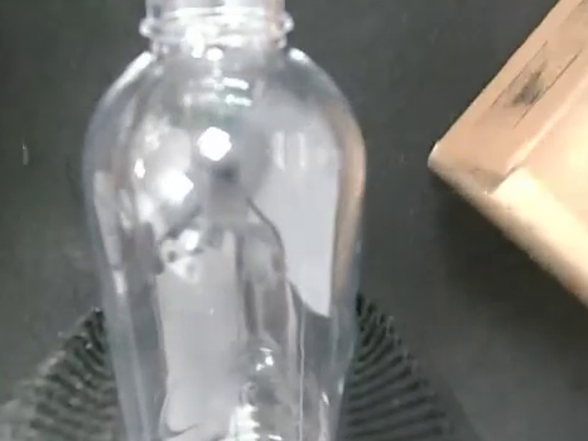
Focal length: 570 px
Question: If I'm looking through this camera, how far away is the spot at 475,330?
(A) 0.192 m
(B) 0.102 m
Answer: (A) 0.192 m

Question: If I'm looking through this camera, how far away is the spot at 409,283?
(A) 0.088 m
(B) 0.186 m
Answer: (B) 0.186 m

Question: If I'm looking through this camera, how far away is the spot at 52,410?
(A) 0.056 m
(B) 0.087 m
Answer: (B) 0.087 m

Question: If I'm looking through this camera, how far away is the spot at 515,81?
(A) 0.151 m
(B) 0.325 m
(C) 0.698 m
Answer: (A) 0.151 m

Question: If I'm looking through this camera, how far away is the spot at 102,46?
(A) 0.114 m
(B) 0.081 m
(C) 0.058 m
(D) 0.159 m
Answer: (D) 0.159 m

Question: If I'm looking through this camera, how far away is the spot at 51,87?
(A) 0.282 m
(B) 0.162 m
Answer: (B) 0.162 m

